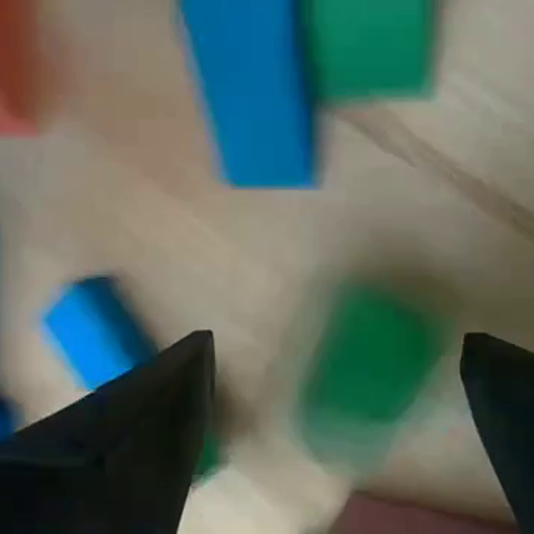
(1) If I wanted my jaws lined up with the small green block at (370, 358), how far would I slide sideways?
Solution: right 0.7cm
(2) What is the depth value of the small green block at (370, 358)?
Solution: approximately 11.9cm
